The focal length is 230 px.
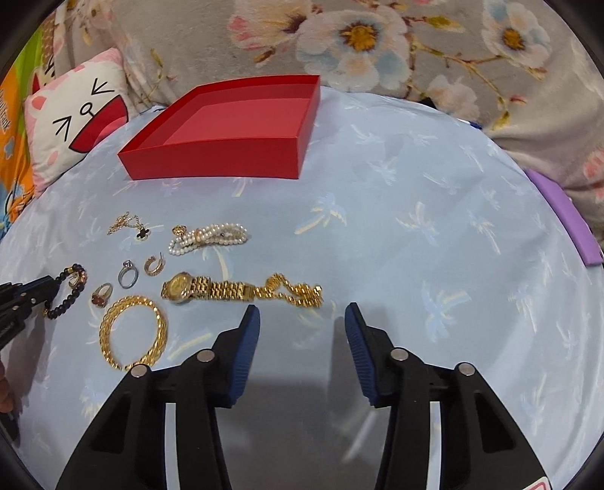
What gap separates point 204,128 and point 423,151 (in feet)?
1.08

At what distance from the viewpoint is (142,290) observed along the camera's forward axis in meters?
0.15

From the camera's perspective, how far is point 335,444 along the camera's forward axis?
9.0cm

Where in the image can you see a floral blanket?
(378, 42)

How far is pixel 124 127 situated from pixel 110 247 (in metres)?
0.44

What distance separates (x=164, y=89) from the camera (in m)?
0.42

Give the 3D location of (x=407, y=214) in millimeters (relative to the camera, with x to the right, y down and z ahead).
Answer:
(95, -35, 197)

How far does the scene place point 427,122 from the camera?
0.969ft

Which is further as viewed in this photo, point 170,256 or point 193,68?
point 193,68

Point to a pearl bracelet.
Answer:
(211, 236)

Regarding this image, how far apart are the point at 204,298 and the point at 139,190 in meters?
0.20

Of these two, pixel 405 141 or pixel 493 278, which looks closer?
pixel 493 278

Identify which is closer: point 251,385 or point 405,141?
point 251,385

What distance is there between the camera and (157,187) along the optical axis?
0.23 m

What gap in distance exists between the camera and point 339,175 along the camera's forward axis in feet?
0.76

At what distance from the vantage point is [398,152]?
25.9cm

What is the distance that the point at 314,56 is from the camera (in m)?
0.34

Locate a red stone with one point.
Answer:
(101, 295)

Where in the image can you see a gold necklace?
(119,222)

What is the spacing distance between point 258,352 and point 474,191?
0.29 metres

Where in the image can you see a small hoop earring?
(155,266)

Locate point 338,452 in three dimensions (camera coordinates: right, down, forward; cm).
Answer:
(1.8, 10.2, 8.7)

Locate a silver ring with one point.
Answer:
[128, 277]
